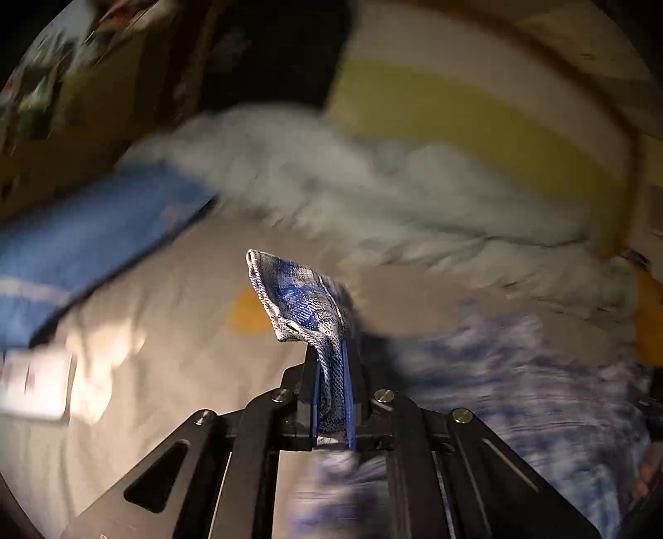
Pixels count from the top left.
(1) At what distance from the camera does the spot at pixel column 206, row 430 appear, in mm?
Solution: about 54 millimetres
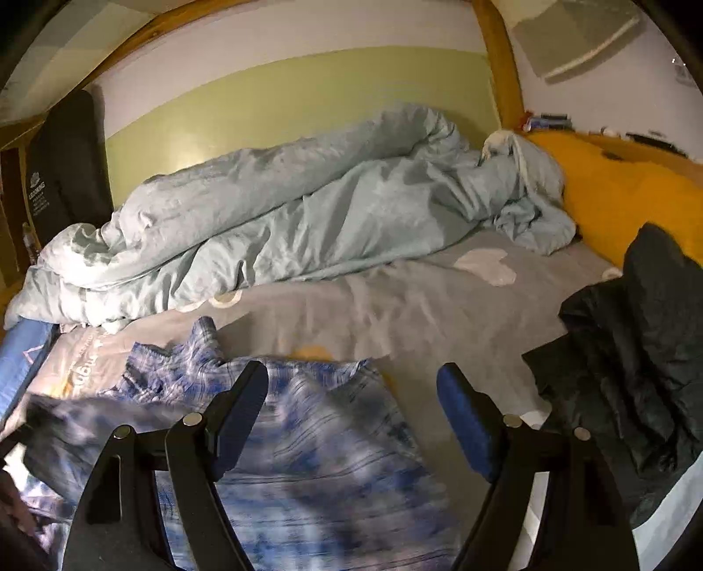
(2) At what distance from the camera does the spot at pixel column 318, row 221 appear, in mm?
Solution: about 445 millimetres
